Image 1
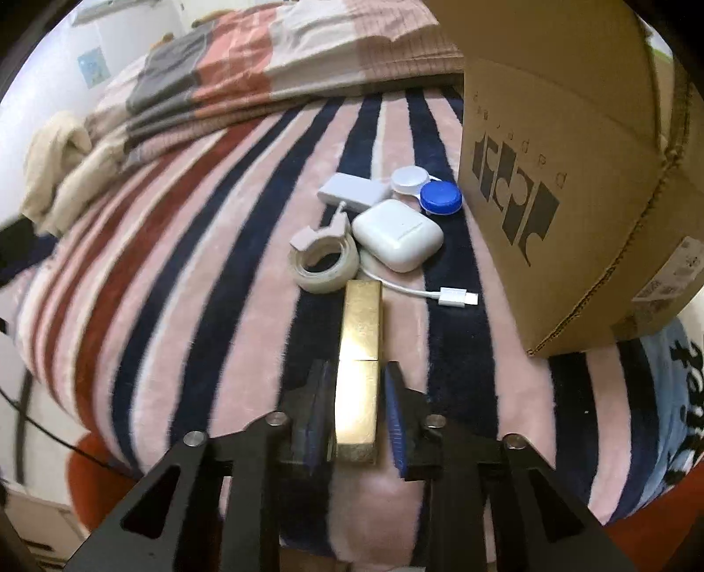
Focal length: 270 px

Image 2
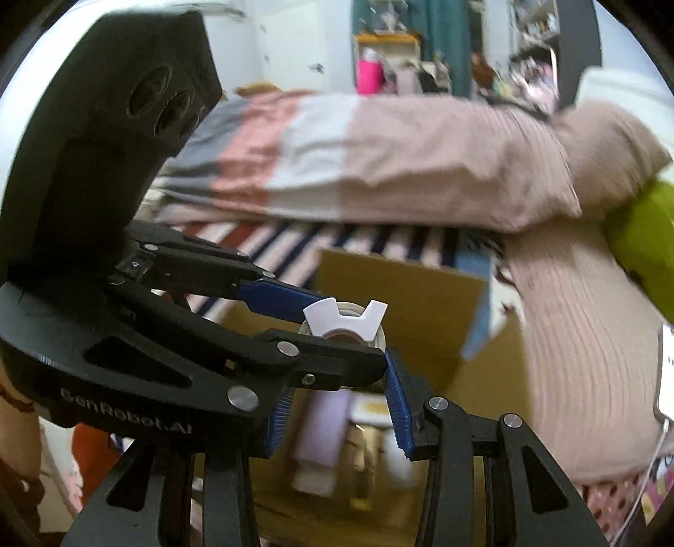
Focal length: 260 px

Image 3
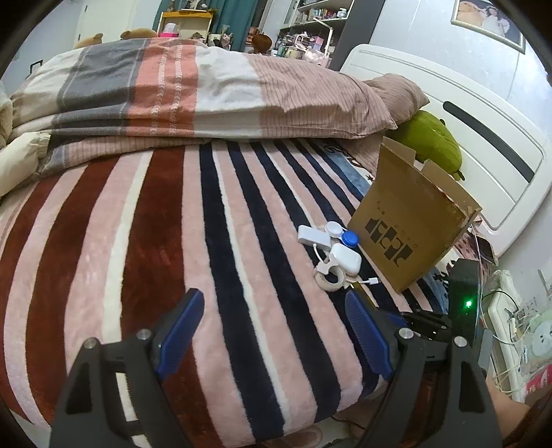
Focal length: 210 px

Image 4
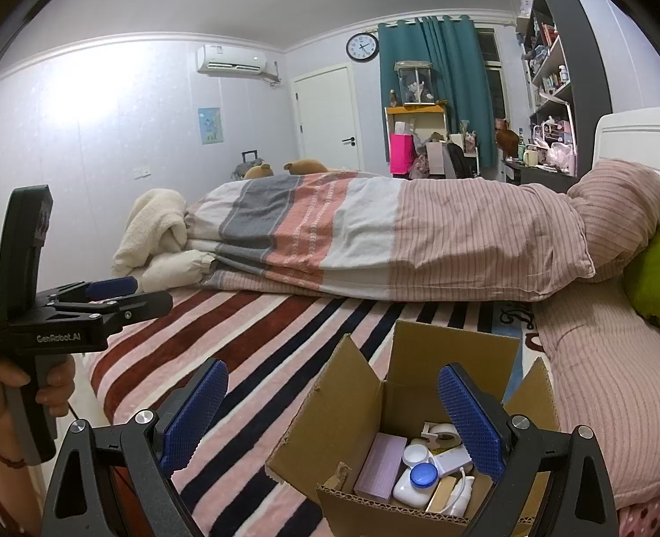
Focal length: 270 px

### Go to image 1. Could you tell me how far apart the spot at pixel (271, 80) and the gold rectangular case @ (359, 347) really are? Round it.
about 19 in

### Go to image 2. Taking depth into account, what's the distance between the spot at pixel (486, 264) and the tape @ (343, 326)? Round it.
about 16 in

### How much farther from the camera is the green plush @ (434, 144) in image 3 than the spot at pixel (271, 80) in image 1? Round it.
9 in

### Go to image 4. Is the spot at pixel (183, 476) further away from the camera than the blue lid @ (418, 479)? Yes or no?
yes

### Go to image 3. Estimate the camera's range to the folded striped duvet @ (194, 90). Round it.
about 15 in

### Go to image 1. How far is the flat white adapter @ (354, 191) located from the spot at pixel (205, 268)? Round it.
about 5 in

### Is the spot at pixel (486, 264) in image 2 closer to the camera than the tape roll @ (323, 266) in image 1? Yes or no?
no

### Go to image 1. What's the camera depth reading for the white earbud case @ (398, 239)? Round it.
about 6 in

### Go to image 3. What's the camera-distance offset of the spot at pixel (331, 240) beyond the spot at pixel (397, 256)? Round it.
about 2 in

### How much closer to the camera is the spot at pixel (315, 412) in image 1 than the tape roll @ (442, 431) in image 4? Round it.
6 in

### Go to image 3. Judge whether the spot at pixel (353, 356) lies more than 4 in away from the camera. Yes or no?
yes

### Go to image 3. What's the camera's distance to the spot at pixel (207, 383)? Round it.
about 6 in

